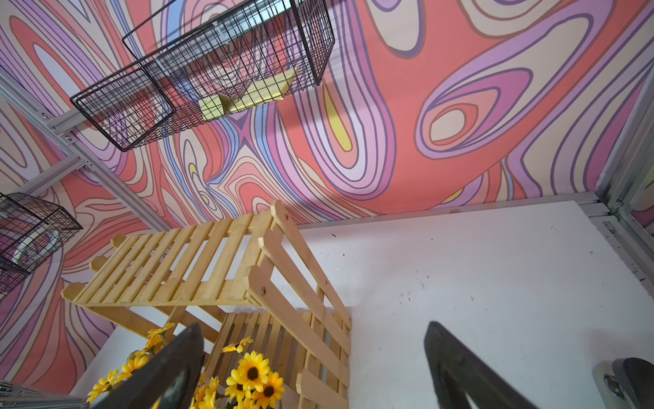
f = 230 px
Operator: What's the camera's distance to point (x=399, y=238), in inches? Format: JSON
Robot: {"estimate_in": 20.5}
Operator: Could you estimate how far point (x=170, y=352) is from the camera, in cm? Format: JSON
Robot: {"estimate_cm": 7.1}
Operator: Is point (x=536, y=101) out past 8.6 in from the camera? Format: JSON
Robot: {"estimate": true}
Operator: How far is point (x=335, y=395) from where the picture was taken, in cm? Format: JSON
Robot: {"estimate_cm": 31.0}
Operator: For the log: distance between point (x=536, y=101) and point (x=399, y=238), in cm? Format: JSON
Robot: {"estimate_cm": 32.6}
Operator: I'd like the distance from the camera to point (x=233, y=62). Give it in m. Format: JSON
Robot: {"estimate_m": 0.448}
